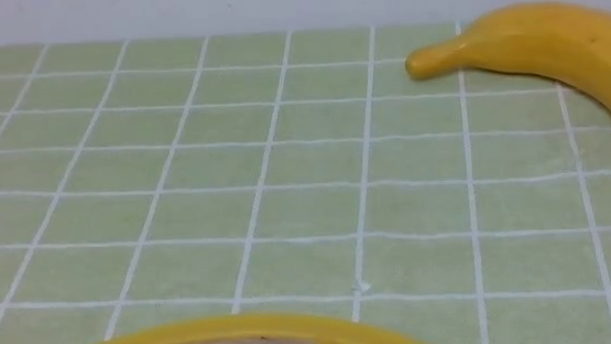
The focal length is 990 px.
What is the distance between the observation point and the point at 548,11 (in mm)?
457

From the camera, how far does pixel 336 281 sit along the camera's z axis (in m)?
0.355

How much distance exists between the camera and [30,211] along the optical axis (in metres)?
0.403

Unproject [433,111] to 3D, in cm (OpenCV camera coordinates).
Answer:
(5.7, -2.7, 45.0)

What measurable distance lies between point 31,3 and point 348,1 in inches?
6.36

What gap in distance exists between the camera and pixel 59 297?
357 millimetres

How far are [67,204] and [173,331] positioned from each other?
3.95 inches

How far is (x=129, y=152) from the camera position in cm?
43.6

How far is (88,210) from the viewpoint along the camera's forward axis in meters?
0.401

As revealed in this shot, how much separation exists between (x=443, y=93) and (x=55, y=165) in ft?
0.582

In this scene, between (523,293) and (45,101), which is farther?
(45,101)

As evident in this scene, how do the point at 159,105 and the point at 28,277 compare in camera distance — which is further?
the point at 159,105

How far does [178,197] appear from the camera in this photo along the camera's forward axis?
1.331 ft

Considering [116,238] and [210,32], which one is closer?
[116,238]

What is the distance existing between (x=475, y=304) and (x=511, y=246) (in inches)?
1.43

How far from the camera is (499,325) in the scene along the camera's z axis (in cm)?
32.8

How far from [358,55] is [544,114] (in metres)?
0.105

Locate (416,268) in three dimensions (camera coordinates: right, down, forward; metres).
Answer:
(0.040, 0.035, 0.358)

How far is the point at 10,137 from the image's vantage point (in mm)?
452

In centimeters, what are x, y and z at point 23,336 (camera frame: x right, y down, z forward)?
(-9.7, 5.7, 34.0)

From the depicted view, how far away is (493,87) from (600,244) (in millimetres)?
124
